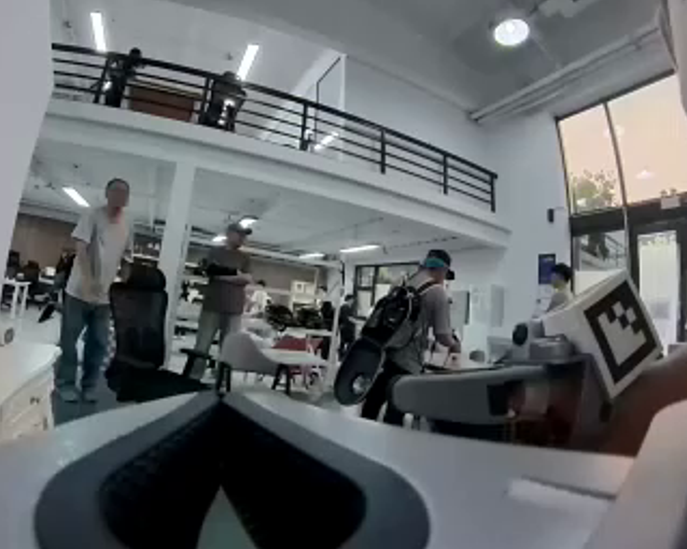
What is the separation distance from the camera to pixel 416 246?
6.28 metres

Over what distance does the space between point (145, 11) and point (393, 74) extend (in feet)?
13.34

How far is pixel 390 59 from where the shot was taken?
15.558 feet

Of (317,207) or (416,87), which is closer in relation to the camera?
(317,207)

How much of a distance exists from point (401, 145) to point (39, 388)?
508.3 cm

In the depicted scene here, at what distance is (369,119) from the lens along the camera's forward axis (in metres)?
4.75

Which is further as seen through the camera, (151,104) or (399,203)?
(399,203)

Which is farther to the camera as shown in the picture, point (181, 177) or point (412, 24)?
point (412, 24)

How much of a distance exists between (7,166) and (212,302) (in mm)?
2253

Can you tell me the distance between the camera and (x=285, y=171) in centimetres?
373.0

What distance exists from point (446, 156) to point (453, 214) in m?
0.97

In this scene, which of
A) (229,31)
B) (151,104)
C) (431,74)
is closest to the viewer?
(151,104)

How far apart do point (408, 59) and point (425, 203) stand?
2.42 metres

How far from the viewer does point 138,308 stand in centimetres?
181.0

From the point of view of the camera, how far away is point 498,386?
0.697 ft

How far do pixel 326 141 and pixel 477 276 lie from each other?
3690 millimetres

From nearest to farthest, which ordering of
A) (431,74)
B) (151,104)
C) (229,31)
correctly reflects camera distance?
(151,104) < (229,31) < (431,74)

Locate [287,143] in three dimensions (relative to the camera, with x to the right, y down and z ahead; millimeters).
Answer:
(-664, -1729, 4039)

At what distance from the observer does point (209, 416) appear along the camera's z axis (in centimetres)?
9.2

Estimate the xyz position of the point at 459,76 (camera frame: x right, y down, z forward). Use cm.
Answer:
(230.4, -341.5, 545.9)

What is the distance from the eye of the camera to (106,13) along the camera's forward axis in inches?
121.27

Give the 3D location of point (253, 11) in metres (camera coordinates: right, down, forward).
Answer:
(-0.987, -3.671, 3.573)

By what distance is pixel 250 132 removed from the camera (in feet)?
12.51
